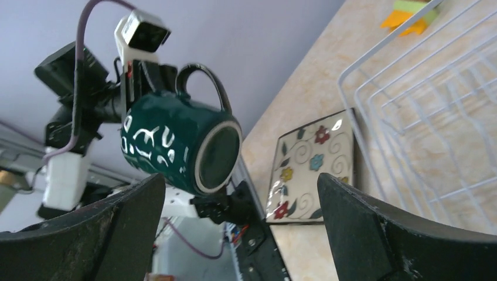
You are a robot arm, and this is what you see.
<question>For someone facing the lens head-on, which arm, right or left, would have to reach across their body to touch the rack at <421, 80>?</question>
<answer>right</answer>
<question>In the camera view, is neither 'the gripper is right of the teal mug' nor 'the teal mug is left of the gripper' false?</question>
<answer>yes</answer>
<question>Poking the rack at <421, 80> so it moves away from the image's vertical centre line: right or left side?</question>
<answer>left</answer>
